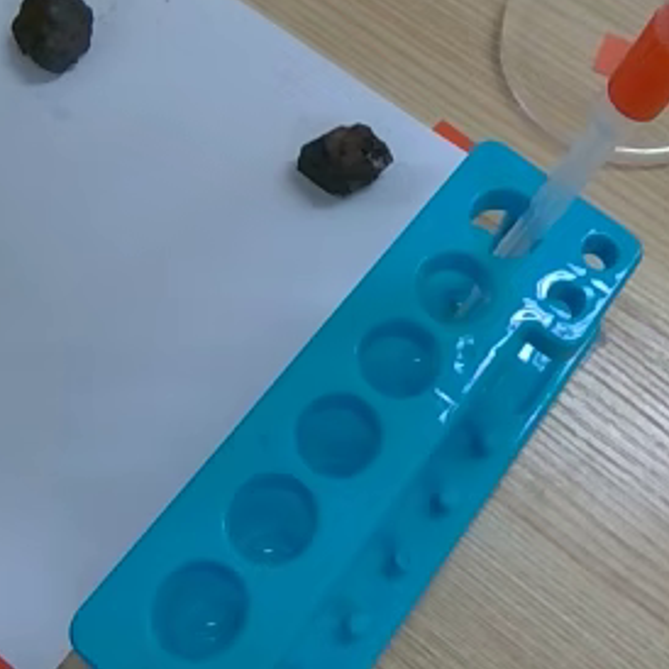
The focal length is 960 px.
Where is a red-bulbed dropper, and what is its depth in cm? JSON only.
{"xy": [626, 111], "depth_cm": 18.1}
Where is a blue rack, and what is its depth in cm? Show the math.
Position in the image: (360, 562)
Endpoints: (256, 401), (458, 542)
Size in the image = sqrt((458 - 256)^2 + (542 - 401)^2) = 246 px
Physical size: about 5.7 cm
Depth = focal length * physical size / size in the image = 960 * 5.7 / 246 = 22.2 cm
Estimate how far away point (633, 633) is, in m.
0.27
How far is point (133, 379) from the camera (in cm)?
28.2
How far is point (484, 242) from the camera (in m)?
0.24
